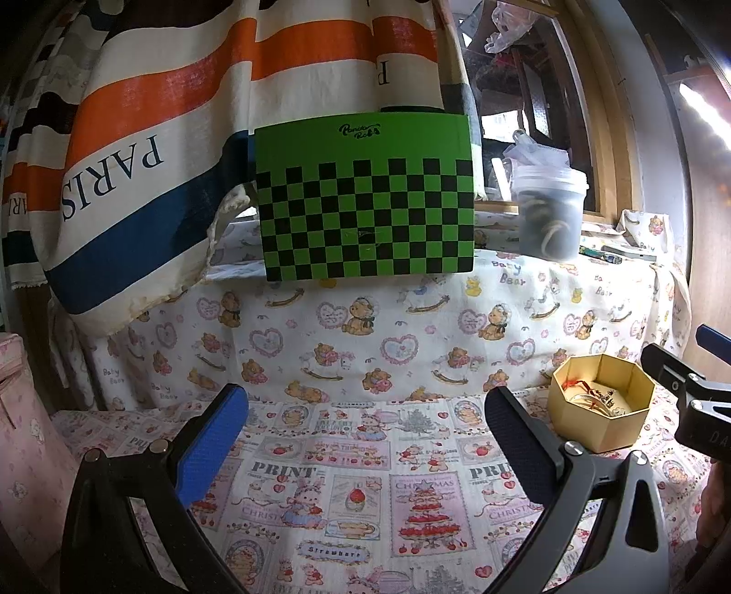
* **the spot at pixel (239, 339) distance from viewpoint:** 27.1 cm
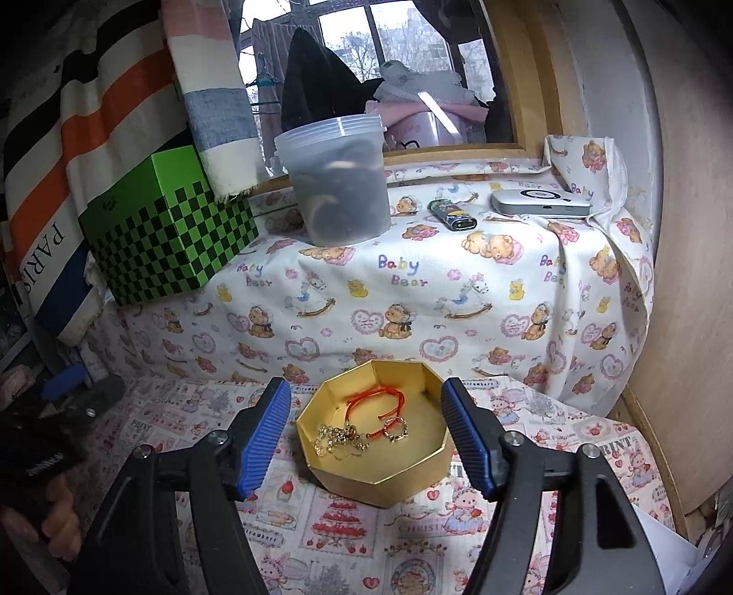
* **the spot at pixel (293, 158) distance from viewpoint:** 19.5 cm
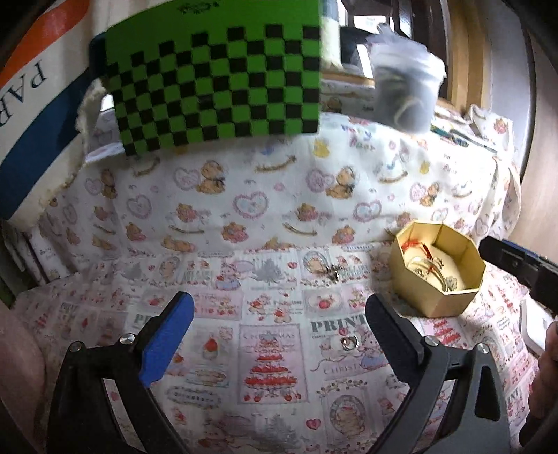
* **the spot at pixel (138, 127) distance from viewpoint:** 13.7 cm
